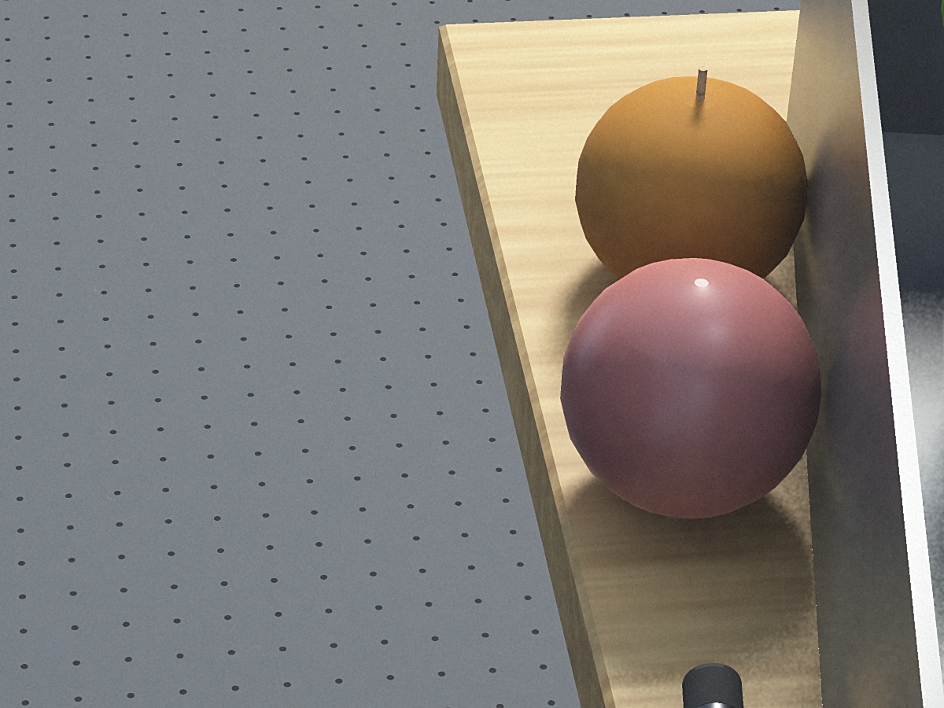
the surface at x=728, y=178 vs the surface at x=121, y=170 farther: the surface at x=121, y=170
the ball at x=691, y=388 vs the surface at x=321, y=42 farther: the surface at x=321, y=42
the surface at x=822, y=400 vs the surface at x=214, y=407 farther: the surface at x=214, y=407
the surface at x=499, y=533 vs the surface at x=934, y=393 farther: the surface at x=499, y=533
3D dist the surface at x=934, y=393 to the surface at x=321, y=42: 5ft
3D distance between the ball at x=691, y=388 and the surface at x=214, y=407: 4ft
